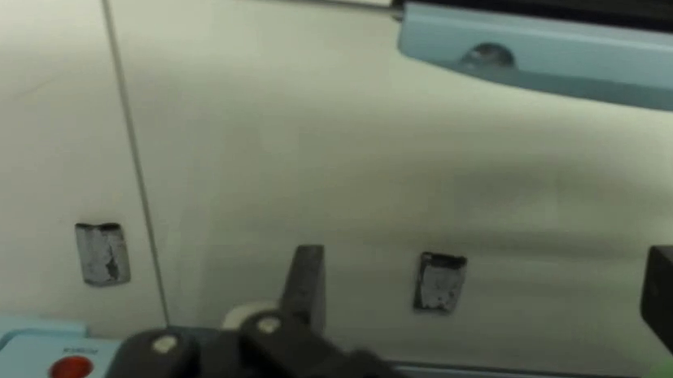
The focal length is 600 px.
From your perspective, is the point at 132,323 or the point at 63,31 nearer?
the point at 63,31

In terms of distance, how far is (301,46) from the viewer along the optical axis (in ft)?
0.696

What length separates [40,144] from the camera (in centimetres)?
22.3

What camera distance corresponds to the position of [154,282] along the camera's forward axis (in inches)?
9.60

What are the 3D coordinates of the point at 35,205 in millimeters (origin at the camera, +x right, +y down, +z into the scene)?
(-114, 6, 232)

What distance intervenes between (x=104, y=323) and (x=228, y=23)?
0.133 metres

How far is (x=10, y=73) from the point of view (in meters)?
0.214

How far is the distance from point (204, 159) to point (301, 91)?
0.147 feet

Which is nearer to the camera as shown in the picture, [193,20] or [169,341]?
[169,341]

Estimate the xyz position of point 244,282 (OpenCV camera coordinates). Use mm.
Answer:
(-37, 38, 244)

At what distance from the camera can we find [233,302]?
9.75 inches

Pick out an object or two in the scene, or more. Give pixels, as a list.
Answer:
- clear glass (298, 137)
- pale blue strip (616, 74)

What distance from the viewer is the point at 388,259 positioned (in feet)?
0.793

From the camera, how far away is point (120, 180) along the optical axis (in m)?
0.229

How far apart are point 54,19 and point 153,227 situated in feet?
0.267

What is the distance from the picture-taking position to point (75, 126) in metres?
0.221

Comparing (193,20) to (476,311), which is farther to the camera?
(476,311)

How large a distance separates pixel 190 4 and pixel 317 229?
0.095 metres
